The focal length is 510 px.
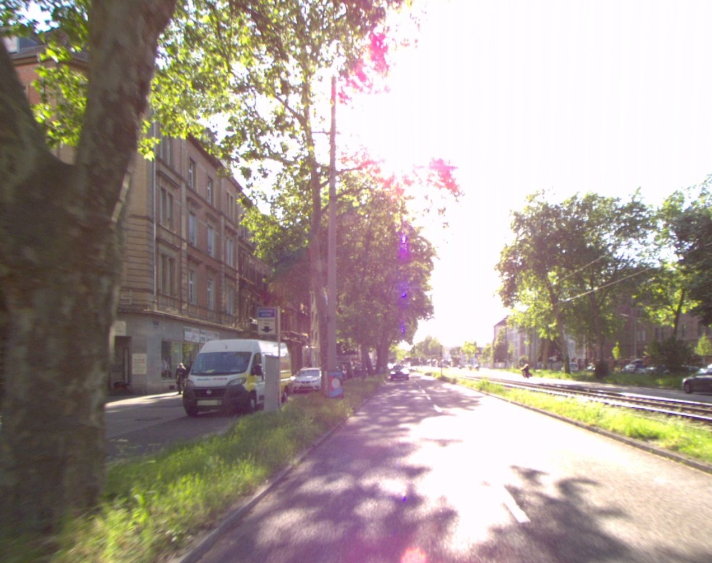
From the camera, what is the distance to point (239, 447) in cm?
883

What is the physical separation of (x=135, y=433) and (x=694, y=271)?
143ft

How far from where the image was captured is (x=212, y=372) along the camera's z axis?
624 inches

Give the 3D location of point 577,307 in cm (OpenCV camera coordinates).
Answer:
(2397, 278, 5309)

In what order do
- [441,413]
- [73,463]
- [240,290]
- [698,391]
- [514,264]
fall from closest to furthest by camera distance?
[73,463] < [441,413] < [698,391] < [240,290] < [514,264]

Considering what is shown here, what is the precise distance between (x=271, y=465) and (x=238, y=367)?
400 inches

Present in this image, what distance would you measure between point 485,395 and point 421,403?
4578 millimetres

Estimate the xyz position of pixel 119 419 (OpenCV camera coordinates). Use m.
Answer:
(-7.20, 4.29, 15.93)

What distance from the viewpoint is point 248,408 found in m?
15.4

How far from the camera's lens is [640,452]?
25.9 feet

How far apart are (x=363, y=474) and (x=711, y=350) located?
71.2 metres

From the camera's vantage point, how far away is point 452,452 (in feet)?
28.8

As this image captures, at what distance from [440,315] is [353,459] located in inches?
2217

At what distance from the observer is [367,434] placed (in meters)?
11.7

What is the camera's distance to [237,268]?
136 ft

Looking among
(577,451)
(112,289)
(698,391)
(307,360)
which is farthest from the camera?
(307,360)

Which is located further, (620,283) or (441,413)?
(620,283)

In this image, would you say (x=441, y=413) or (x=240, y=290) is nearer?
(x=441, y=413)

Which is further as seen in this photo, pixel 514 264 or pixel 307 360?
pixel 307 360

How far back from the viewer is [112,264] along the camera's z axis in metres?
4.57

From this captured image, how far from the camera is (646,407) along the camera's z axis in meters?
17.1

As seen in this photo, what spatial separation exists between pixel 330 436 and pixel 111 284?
764 centimetres

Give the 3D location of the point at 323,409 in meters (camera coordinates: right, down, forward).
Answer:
(-0.91, 3.81, 14.91)
